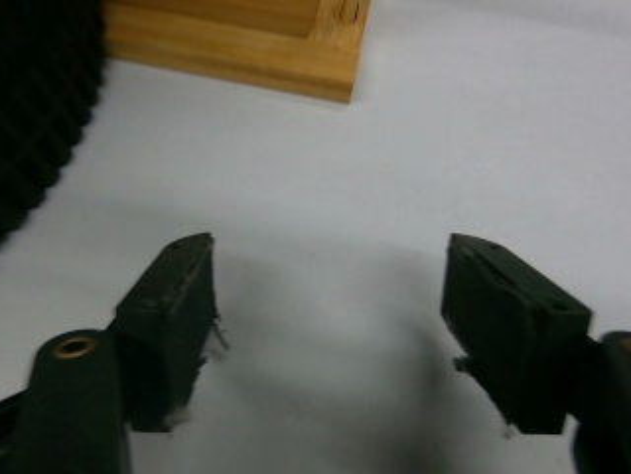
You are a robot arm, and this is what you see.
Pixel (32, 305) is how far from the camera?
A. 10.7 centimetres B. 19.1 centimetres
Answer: A
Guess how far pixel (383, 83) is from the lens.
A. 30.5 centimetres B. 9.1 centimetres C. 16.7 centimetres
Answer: C
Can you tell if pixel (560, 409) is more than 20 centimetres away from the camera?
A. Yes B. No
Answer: B
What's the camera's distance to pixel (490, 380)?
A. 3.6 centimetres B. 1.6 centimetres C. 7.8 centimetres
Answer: C
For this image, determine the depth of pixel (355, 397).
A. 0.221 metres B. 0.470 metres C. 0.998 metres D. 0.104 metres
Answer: D
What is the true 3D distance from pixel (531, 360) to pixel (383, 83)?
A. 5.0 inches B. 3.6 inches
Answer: A
